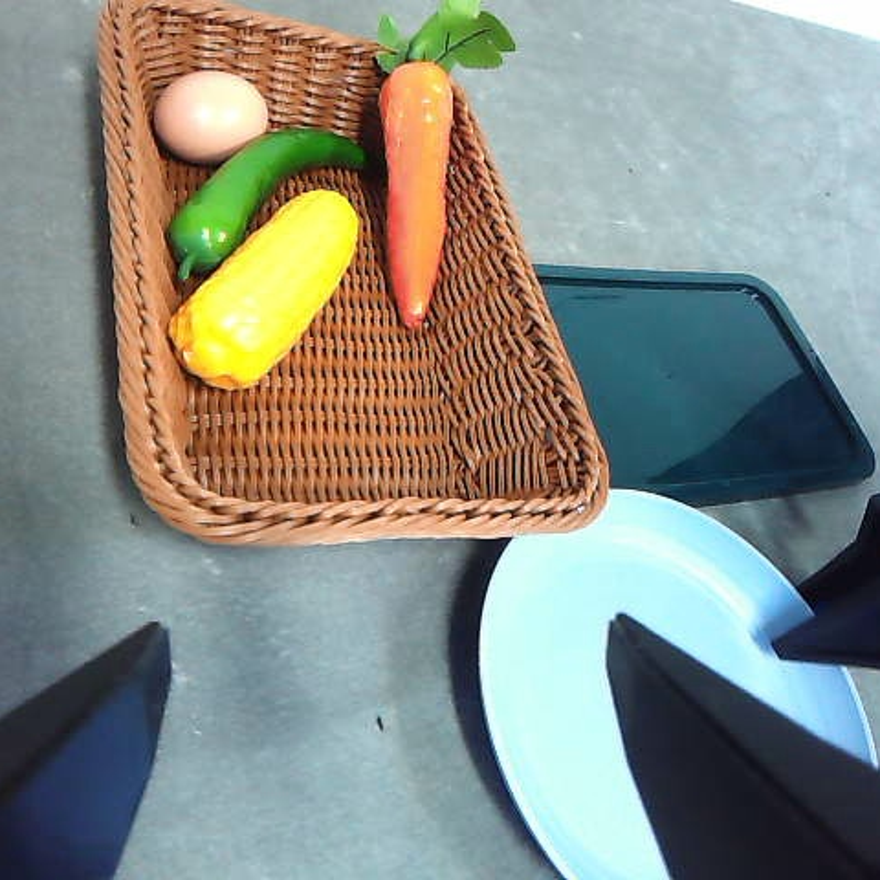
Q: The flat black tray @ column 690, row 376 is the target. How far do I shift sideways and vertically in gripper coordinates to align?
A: 18.1 centimeters right, then 7.0 centimeters down.
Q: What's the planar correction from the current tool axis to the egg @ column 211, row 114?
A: 8.8 centimeters left, then 7.8 centimeters up.
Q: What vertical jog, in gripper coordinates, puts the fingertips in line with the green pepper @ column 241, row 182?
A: 4.8 centimeters up.
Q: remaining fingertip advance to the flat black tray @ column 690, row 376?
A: About 38.6 centimeters.
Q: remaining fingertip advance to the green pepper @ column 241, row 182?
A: About 30.6 centimeters.
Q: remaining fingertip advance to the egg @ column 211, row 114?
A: About 33.0 centimeters.
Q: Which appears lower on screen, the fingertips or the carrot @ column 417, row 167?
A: The fingertips.
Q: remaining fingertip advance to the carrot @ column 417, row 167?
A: About 34.4 centimeters.
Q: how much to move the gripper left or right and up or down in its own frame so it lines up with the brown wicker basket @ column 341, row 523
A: 1.8 centimeters left, then 5.7 centimeters down.
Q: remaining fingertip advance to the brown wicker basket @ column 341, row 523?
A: About 15.6 centimeters.
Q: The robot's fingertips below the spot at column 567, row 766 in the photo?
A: No.
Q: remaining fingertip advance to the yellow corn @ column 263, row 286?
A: About 23.4 centimeters.
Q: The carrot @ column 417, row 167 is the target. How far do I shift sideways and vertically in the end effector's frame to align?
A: 1.2 centimeters right, then 5.3 centimeters up.
